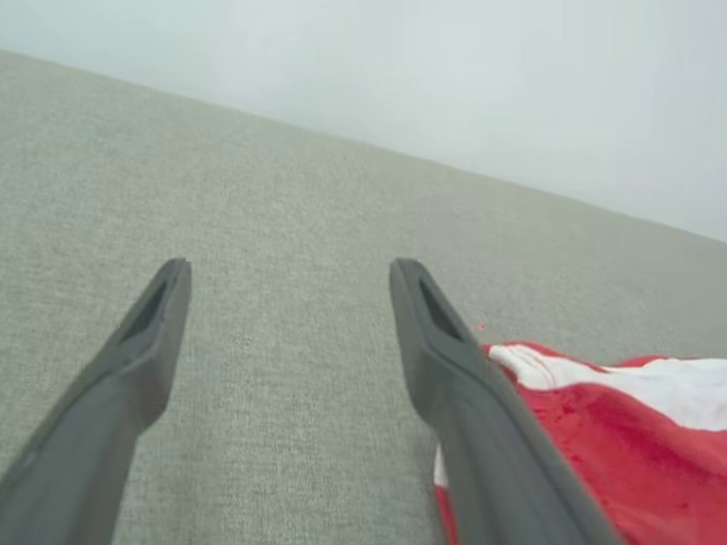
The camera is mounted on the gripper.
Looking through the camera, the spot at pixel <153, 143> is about 30.8cm away.
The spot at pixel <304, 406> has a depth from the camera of 22.0cm.
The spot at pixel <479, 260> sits 35.6cm from the camera.
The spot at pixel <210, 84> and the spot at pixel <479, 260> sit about 36.3cm from each other.
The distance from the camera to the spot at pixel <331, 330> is 25.3cm.
